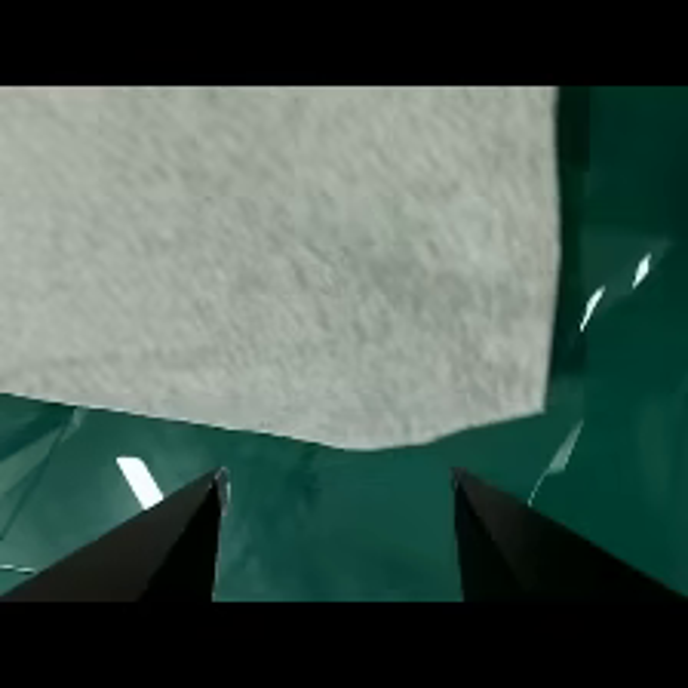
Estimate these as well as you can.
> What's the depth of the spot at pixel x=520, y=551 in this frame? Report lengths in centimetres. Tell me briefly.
From the viewpoint of this photo, the spot at pixel x=520, y=551 is 12.0 cm away.
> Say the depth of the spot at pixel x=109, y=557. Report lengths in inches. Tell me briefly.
The spot at pixel x=109, y=557 lies at roughly 4.6 in from the camera.
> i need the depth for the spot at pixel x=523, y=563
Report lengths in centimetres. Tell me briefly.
Along the camera's viewing axis, the spot at pixel x=523, y=563 is 11.8 cm out.
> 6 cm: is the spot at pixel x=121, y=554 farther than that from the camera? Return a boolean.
True
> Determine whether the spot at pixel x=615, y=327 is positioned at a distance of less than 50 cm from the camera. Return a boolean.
True
